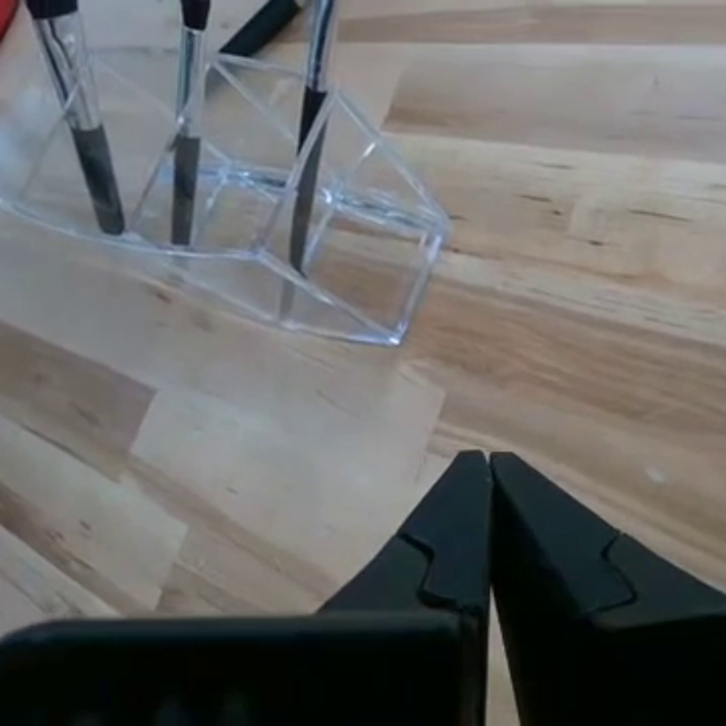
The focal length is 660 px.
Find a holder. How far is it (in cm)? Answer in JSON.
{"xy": [343, 293], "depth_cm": 25.9}
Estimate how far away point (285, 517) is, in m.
0.24
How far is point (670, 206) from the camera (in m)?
0.21
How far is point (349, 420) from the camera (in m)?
0.24
